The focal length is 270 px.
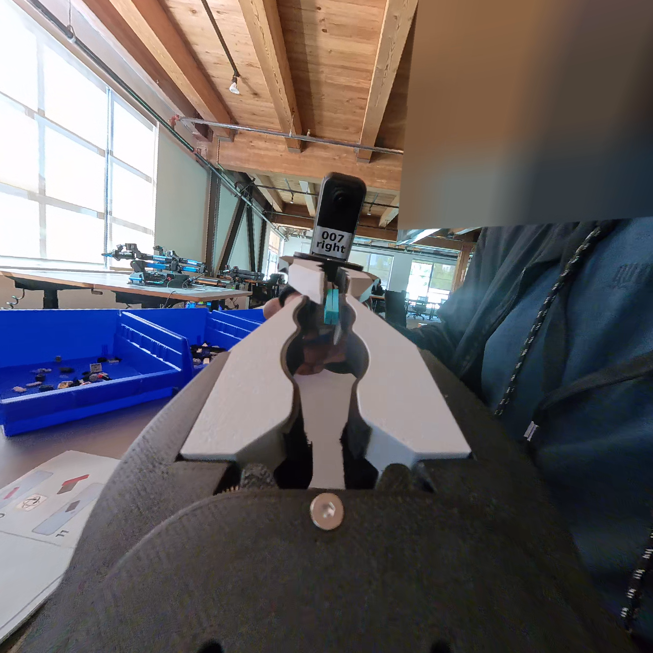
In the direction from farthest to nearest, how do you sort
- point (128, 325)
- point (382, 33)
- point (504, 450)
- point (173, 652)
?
point (382, 33)
point (128, 325)
point (504, 450)
point (173, 652)

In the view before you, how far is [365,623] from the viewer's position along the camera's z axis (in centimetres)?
3.9

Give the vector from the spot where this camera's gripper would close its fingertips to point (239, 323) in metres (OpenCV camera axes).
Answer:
(-0.225, 0.010, 0.555)

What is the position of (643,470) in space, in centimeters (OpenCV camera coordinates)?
(19.0, 8.6, 16.4)

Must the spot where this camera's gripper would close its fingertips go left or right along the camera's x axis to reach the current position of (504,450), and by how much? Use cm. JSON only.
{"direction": "right", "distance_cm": 4.2}

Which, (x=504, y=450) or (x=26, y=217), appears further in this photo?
(x=26, y=217)

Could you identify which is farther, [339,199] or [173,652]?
[339,199]

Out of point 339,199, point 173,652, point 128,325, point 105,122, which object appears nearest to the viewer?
point 173,652

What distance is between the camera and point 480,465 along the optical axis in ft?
0.201

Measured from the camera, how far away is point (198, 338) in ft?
2.526

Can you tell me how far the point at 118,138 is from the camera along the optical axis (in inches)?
129.92

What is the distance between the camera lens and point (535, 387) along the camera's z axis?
0.238 meters

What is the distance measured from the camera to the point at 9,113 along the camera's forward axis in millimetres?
2249

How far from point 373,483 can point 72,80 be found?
4333 millimetres

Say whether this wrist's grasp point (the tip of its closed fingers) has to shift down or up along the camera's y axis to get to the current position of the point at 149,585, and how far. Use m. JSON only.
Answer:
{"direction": "down", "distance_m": 0.056}

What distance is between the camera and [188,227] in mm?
4922

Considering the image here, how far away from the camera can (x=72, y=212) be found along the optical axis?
9.432ft

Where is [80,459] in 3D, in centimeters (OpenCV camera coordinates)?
(-27.4, 14.8, 30.5)

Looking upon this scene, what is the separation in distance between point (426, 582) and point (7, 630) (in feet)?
0.894

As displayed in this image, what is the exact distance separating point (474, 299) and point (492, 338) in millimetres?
91

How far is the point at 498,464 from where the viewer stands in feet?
0.202

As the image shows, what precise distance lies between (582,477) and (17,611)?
1.249 ft

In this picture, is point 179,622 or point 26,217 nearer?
point 179,622

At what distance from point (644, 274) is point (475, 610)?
22.9 centimetres

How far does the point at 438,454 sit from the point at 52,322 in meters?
0.718

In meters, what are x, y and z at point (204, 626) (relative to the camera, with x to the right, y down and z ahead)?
(-0.017, 0.042, 0.038)

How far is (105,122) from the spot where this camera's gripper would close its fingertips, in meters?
4.494
